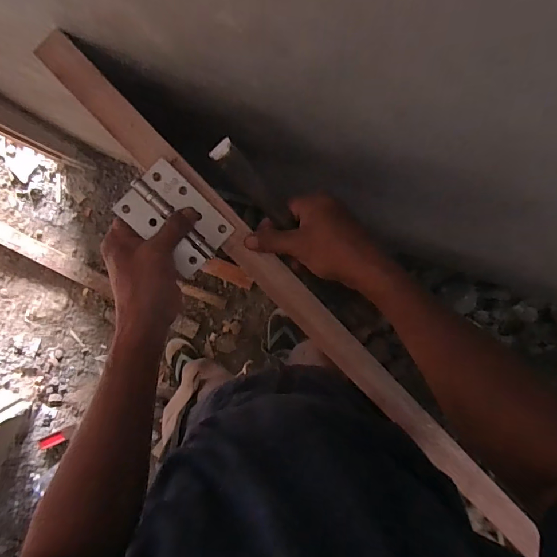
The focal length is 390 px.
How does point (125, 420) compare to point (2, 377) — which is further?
point (2, 377)

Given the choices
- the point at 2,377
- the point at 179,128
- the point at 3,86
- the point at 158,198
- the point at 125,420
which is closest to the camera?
the point at 125,420

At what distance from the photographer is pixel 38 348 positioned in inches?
50.03

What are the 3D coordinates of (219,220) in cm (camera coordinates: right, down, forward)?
(-6.2, -5.9, 40.5)

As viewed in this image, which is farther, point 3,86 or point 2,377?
point 2,377

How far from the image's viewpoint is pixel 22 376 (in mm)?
1264

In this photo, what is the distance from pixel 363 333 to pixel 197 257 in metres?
0.199

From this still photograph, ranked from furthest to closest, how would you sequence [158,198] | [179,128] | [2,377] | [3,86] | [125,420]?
[2,377] → [3,86] → [179,128] → [158,198] → [125,420]

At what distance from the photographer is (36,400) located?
4.147ft

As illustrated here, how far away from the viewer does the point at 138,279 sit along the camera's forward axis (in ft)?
1.150

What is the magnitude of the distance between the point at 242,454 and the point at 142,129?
0.316 m

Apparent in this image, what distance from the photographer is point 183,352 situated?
4.248 ft

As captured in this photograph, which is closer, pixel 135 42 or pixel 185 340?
pixel 135 42

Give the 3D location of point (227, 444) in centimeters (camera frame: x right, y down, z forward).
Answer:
(-4.7, 15.0, 34.3)

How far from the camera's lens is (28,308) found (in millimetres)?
1276

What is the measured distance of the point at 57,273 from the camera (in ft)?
4.076

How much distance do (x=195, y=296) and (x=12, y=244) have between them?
0.604 metres

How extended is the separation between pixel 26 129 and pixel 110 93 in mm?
671

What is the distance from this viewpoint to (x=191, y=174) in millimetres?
396

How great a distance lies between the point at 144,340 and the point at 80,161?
0.960m

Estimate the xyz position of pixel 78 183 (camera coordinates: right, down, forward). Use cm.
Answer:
(-64.4, -30.2, 123.7)

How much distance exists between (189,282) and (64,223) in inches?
17.89

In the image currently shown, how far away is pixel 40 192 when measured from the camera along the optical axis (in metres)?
1.244
